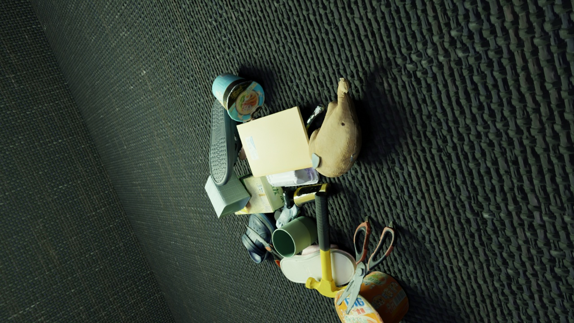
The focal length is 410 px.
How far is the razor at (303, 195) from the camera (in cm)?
104.7
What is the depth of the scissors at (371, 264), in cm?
91.0
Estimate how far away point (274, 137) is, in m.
0.994
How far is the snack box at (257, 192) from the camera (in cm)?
124.8
